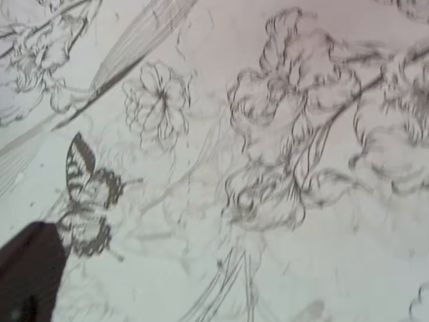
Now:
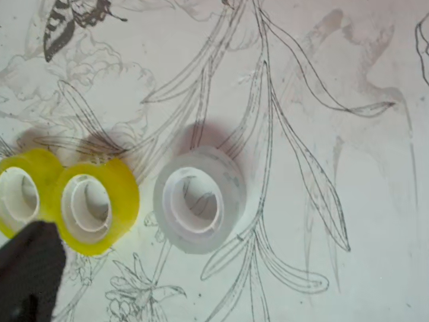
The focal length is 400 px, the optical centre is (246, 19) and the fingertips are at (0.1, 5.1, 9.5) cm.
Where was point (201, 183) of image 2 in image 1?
out of view
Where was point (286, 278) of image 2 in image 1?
out of view
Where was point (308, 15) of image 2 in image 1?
[293, 299]
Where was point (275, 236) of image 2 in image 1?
out of view
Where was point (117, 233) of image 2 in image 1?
out of view
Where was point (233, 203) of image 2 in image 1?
out of view
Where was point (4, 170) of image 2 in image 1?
out of view
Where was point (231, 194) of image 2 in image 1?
out of view
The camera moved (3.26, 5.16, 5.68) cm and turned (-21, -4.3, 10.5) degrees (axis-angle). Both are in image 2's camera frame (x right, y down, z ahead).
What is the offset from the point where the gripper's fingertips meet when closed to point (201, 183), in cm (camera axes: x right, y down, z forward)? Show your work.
In image 1: out of view, so can't triangulate
Estimated depth ≈ 22.6 cm
Right of the camera ≈ -2.6 cm
Down from the camera ≈ 8.6 cm
Offset = (right, down, depth) − fingertips = (-2.6, 8.6, 22.6) − (0.1, 5.1, 9.5) = (-2.7, 3.5, 13.1) cm
Is that point where the fingertips would close? no
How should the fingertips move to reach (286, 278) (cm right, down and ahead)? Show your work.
In image 1: out of view, so can't triangulate
Estimated depth ≈ 20.8 cm
Right of the camera ≈ 2.1 cm
Down from the camera ≈ 12.6 cm
Offset = (right, down, depth) − fingertips = (2.1, 12.6, 20.8) − (0.1, 5.1, 9.5) = (2.0, 7.5, 11.3) cm
Is that point where the fingertips would close? no
